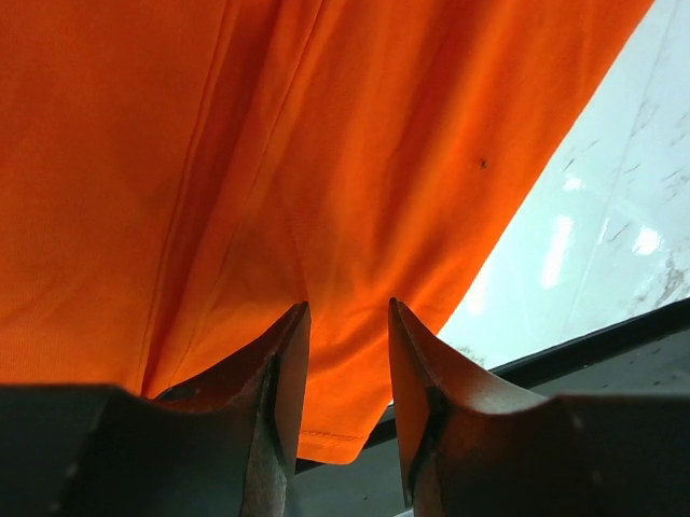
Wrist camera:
Question: Which of these is closer to the viewer: the spot at pixel (590, 380) or the spot at pixel (209, 192)?
Answer: spot at pixel (209, 192)

Question: Which of these is closer to the viewer: the spot at pixel (423, 330) or the spot at pixel (445, 252)?
Answer: spot at pixel (423, 330)

Question: Which of these is closer to the viewer: the spot at pixel (239, 96) or the spot at pixel (356, 309)?
Answer: spot at pixel (239, 96)

Question: Please tell me the depth of the spot at pixel (587, 58) as seen from the camera. Measure in centimeters. Number only.
Answer: 12.6

Question: Report the point-to-point distance between the spot at pixel (445, 252) and the spot at pixel (356, 309). Measure in centimeters. Number only.
Answer: 4.0

Question: How long would a straight line from the spot at pixel (239, 96) to the spot at pixel (590, 380) be? Measure in centimeters. Number only.
Answer: 29.3

